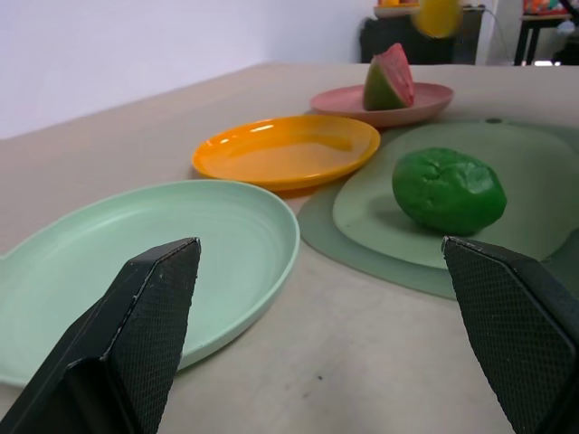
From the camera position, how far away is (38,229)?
30.2 cm

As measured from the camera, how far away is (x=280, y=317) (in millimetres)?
189

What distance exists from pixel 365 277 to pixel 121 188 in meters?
0.269

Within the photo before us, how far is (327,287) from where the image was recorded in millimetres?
205

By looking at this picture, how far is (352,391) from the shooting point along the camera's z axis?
0.148 metres

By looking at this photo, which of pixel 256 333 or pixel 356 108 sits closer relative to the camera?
pixel 256 333

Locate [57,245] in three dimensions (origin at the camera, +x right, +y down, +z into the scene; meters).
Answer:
(-0.170, 0.019, 0.256)

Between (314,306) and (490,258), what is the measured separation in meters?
0.125

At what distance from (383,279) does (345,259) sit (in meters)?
0.028

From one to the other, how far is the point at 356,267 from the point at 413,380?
0.077 meters

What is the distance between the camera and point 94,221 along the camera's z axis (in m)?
0.279

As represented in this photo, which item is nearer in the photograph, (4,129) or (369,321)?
(369,321)

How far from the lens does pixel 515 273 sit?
0.071 meters

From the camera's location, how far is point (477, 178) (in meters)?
0.206

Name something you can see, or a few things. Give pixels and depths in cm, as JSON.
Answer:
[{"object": "watermelon wedge", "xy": [389, 78], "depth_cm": 41.7}]

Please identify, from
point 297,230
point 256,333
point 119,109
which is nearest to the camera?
point 256,333

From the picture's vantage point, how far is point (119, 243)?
26.2 cm

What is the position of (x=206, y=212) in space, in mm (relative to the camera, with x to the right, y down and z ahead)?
(-67, -5, 282)
